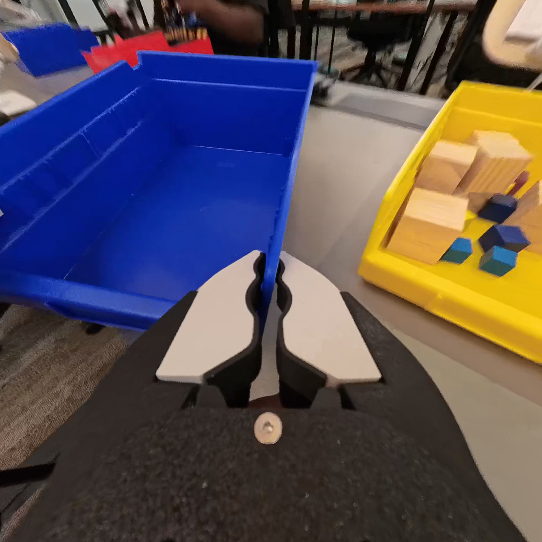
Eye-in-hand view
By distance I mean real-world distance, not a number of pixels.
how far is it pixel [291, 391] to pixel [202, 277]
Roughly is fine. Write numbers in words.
Twelve centimetres
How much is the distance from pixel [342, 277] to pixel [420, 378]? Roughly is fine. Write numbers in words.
Nineteen centimetres
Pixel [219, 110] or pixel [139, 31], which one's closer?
Pixel [219, 110]
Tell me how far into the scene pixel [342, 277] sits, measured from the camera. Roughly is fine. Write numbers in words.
Twenty-five centimetres
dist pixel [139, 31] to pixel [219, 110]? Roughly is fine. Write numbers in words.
Eighty-nine centimetres
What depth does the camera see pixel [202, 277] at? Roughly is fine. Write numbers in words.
Twenty-one centimetres
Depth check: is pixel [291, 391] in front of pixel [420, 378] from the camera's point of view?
No
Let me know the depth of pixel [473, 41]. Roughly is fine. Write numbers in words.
One hundred thirteen centimetres
